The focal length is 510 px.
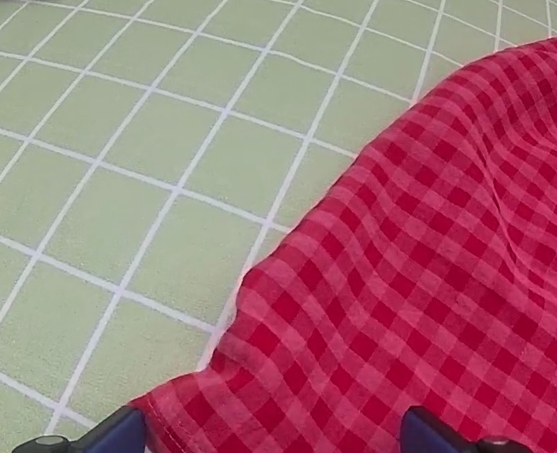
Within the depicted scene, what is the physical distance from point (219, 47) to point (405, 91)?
3.56 inches

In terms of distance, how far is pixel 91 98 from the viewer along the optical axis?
210 millimetres

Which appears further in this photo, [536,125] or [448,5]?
[448,5]

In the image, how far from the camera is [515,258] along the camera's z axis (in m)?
0.182

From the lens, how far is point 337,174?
0.659ft

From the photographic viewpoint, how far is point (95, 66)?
0.221 meters

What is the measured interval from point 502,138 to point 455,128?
0.113ft

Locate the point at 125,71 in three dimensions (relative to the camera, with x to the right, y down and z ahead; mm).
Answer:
(-70, -73, 220)

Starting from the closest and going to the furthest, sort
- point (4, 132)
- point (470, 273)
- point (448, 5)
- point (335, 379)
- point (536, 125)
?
point (335, 379), point (470, 273), point (4, 132), point (536, 125), point (448, 5)

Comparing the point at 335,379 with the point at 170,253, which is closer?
the point at 335,379

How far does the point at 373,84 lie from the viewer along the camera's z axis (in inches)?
9.11

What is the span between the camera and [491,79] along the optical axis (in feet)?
0.716

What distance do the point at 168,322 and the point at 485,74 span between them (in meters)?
0.179

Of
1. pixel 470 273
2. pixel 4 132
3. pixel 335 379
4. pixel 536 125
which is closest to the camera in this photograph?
pixel 335 379

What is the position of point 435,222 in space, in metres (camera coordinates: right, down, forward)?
(0.059, -0.002, 0.184)

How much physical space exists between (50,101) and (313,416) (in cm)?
17.3

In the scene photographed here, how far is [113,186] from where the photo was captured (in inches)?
7.39

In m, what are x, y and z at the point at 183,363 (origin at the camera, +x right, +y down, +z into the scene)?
(-0.030, 0.044, 0.156)

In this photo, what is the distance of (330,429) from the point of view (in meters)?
0.144

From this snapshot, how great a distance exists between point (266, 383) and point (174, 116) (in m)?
0.120

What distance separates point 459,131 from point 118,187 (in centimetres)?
13.8

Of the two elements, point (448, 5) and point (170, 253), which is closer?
point (170, 253)

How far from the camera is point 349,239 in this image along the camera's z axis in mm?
174
